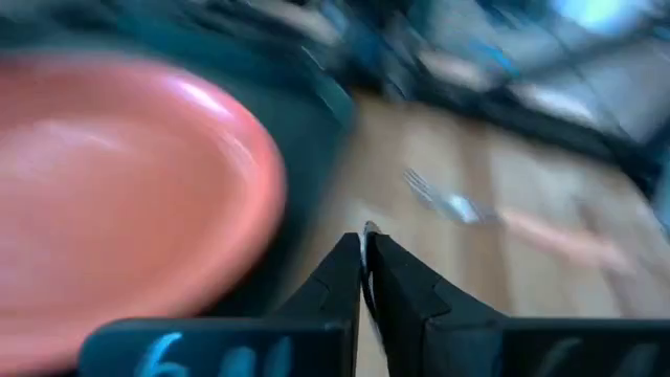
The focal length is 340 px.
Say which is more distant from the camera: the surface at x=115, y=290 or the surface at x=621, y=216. surface at x=621, y=216
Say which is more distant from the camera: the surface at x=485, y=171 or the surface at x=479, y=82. surface at x=479, y=82
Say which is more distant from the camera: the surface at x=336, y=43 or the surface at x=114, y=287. surface at x=336, y=43
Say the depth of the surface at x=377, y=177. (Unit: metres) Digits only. 0.316
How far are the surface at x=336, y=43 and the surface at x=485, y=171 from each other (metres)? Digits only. 0.246
